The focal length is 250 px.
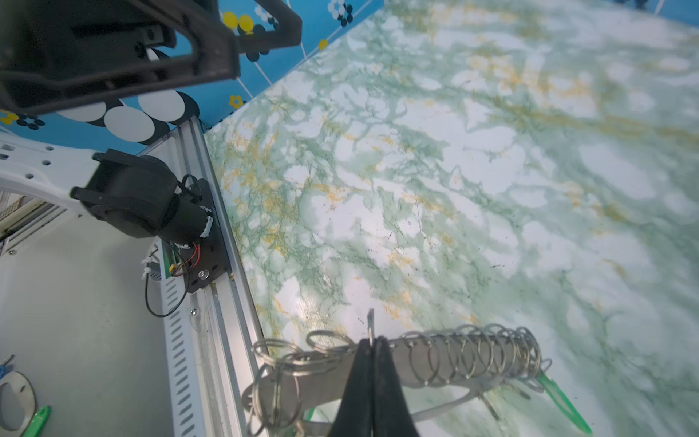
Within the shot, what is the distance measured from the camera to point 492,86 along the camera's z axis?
0.388 metres

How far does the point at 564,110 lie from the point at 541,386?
0.323m

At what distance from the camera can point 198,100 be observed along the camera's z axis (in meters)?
0.567

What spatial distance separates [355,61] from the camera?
1.671 feet

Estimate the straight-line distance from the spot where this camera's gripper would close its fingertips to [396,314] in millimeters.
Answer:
201

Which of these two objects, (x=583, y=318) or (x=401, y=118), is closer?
(x=583, y=318)

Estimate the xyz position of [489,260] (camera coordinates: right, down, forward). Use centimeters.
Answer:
(13.8, 5.3, 28.2)

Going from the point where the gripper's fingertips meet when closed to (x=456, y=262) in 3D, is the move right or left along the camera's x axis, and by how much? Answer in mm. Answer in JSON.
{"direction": "right", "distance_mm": 104}

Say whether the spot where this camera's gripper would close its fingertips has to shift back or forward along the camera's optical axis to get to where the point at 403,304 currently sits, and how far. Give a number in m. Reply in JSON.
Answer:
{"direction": "forward", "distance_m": 0.192}

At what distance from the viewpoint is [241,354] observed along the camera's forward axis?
0.312 m

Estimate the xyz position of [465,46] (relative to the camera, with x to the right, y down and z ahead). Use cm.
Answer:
(17.1, -28.0, 44.3)

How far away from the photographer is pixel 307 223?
0.370 metres

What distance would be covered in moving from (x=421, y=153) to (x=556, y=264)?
8.27 inches

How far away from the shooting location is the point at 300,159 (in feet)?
1.417

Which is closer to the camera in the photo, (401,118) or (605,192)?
(605,192)

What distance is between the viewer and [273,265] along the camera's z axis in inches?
13.95

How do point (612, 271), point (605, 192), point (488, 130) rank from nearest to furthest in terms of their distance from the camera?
point (612, 271), point (605, 192), point (488, 130)

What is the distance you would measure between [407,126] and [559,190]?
22.1cm

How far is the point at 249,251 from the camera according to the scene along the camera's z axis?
1.237ft

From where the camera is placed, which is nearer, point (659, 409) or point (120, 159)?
point (659, 409)

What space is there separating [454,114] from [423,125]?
48 millimetres

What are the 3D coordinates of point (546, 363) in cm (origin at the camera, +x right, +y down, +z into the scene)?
(16.6, 13.5, 23.1)

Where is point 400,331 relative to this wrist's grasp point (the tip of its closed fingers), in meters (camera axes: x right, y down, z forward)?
(0.036, 0.075, 0.181)

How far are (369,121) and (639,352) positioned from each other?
1.359ft

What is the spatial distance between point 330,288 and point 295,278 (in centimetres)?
5.6

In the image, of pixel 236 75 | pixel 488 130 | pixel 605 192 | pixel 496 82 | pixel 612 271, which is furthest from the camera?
pixel 496 82

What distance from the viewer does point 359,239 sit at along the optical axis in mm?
336
